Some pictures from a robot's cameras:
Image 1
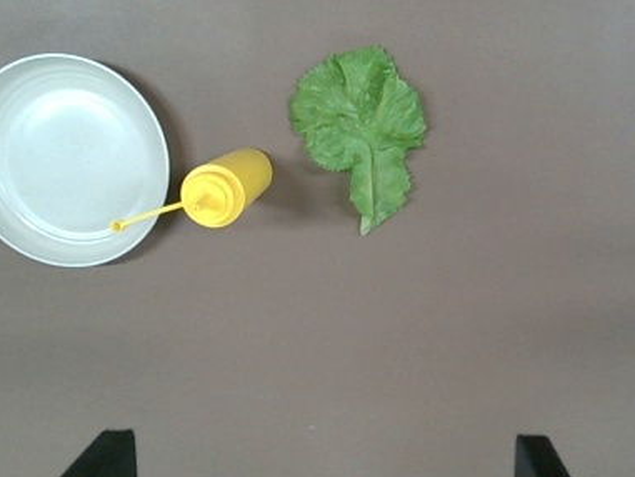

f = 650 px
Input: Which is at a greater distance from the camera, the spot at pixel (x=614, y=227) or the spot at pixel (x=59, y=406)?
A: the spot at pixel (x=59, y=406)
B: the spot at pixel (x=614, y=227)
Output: A
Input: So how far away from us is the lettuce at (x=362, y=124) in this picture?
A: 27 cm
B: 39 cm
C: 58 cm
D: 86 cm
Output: C
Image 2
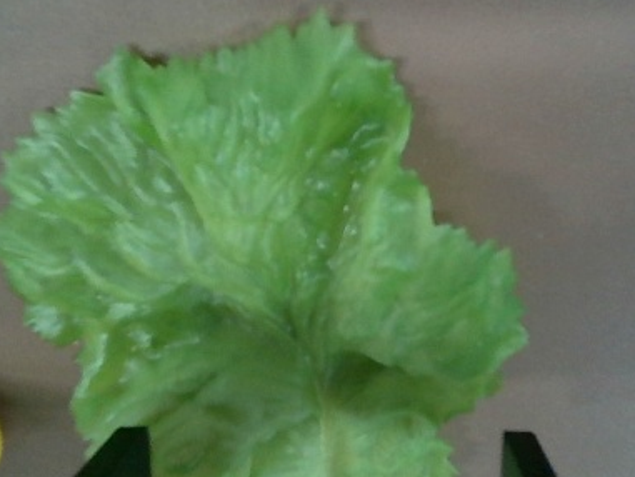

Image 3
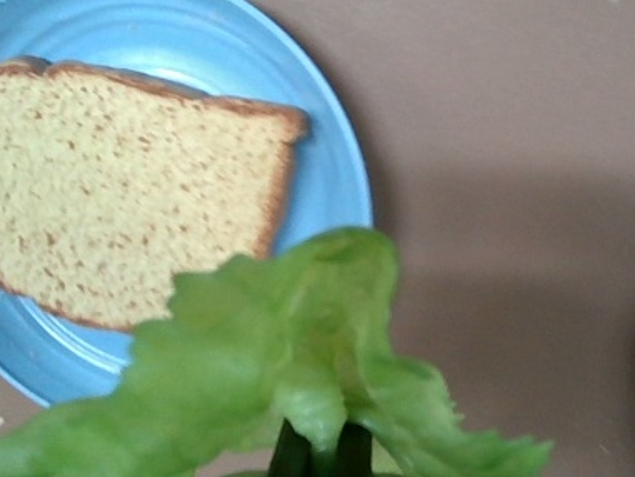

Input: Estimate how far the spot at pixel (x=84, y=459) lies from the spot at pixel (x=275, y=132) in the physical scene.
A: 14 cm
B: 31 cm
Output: A
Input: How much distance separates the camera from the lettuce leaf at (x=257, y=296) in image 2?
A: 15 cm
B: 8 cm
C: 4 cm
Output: A
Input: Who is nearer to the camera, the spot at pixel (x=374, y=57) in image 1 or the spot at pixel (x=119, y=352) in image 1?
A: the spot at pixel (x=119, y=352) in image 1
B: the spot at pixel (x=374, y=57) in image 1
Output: B
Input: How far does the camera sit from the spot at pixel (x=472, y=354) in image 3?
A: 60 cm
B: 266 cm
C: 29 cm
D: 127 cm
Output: C
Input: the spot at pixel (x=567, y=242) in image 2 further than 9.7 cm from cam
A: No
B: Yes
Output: B
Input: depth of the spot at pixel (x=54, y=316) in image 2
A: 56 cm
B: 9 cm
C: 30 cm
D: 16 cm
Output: D
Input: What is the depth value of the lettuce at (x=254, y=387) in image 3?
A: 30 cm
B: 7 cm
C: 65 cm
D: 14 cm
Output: D
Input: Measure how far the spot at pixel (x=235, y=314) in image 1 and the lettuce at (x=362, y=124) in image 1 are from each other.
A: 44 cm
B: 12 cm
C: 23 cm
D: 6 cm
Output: C
